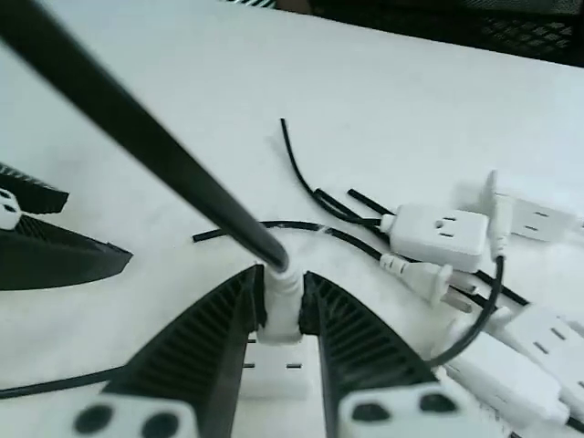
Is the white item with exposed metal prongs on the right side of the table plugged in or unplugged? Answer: Unplugged
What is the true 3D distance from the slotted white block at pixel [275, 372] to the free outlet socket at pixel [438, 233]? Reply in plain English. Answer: roughly 11.6 centimeters
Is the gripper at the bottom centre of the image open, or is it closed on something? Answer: Closed on an object
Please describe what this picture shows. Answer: A gripper with black ribbed fingers holds a white plug on a black cord above a white outlet block, with other white plugs, outlet blocks and black cords lying on a white surface to the right.
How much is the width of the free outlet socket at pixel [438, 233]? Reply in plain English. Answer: 3.3 centimeters wide.
